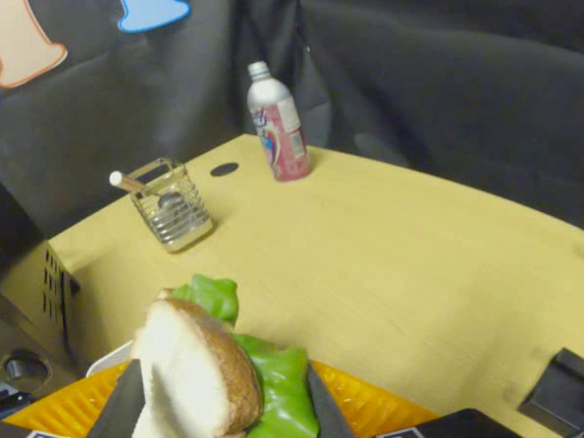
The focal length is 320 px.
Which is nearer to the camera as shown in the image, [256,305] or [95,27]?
[256,305]

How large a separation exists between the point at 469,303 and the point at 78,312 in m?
0.435

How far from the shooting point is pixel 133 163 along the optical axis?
25.20 inches

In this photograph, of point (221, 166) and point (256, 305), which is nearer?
point (256, 305)

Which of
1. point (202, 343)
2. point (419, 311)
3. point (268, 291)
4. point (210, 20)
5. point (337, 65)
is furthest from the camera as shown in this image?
point (337, 65)

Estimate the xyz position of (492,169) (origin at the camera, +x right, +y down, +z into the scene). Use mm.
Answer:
(473, -135, 636)

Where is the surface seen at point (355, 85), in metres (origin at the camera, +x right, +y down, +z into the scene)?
(0.184, -0.400, 0.778)

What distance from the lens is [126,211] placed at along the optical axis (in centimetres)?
55.0

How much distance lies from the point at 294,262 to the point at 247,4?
74.2cm

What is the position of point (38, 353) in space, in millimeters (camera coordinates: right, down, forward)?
(-192, 120, 171)

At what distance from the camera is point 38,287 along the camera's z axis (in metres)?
0.244

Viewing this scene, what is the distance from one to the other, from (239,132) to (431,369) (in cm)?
72.5

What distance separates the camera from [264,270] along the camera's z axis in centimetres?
32.9

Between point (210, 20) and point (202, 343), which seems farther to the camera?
point (210, 20)

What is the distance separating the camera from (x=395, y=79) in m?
0.680

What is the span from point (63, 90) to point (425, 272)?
69.5cm

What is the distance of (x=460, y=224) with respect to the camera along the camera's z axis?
35.0 cm

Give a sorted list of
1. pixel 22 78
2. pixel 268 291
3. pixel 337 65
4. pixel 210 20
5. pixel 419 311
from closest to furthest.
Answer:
1. pixel 419 311
2. pixel 268 291
3. pixel 22 78
4. pixel 210 20
5. pixel 337 65

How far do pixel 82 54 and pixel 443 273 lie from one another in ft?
2.387

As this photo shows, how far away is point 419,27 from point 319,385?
746 mm

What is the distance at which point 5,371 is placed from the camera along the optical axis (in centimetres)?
14.4

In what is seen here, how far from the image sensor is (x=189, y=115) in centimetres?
66.8

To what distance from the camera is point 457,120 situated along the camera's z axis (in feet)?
2.072
